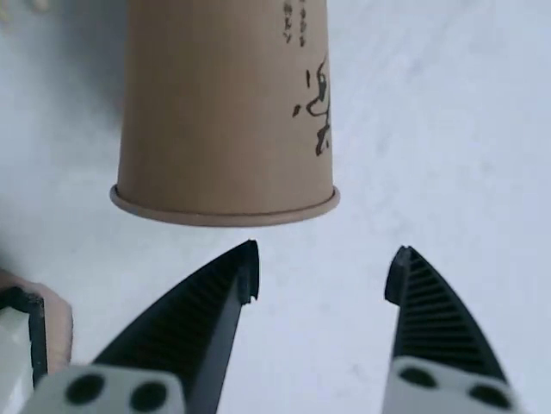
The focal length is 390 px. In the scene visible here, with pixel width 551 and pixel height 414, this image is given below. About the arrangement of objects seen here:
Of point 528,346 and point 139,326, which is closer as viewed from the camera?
point 139,326

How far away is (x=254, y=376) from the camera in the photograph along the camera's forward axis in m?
0.217

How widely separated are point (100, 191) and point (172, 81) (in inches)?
3.18

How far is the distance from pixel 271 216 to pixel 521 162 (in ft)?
0.544

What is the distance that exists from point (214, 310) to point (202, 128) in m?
0.047

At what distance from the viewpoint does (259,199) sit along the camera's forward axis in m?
0.105

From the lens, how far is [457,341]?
0.087m

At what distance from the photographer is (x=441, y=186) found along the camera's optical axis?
0.200 m

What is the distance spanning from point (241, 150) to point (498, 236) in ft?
0.597

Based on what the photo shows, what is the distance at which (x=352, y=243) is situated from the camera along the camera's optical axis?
7.86 inches

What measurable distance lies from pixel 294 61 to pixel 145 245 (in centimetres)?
11.1

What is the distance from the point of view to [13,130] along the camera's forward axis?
0.145 metres

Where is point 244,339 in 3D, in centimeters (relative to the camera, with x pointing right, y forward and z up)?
(-2.1, 20.6, -7.0)

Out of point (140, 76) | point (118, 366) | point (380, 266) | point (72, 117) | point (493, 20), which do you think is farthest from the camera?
point (380, 266)

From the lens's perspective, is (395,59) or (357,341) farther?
(357,341)

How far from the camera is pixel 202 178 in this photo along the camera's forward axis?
0.102m

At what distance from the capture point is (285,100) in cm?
10.4

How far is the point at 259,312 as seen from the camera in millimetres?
202

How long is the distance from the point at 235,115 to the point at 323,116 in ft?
0.092

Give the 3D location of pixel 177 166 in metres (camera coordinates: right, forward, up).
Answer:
(-0.028, 0.103, 0.011)

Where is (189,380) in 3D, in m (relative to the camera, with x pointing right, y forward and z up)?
(-0.019, 0.080, -0.035)

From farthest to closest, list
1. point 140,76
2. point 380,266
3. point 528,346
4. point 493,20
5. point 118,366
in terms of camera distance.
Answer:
point 528,346
point 380,266
point 493,20
point 140,76
point 118,366

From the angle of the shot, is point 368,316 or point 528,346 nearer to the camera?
point 368,316
